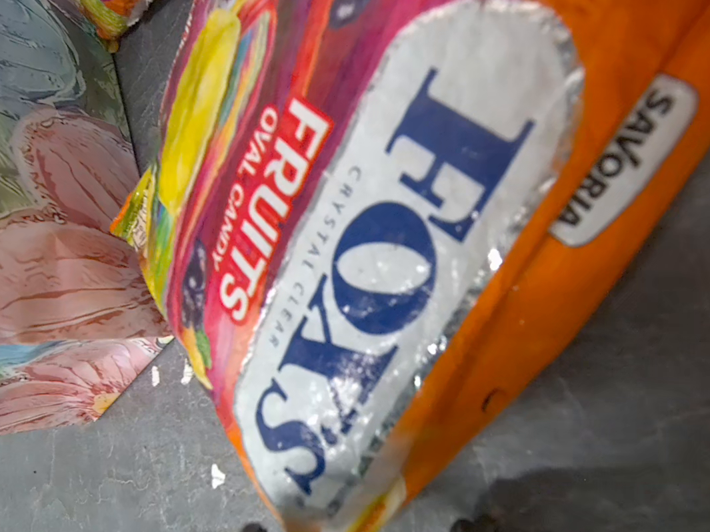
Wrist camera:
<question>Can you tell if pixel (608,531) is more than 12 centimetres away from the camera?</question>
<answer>Nope</answer>
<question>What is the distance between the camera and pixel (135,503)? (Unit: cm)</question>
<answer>21.4 centimetres</answer>
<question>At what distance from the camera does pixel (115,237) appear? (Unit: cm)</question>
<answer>18.8 centimetres</answer>
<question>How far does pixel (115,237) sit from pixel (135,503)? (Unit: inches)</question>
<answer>4.9 inches</answer>
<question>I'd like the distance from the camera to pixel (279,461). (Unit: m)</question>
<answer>0.090 metres</answer>
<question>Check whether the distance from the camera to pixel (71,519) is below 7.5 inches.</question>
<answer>Nope</answer>
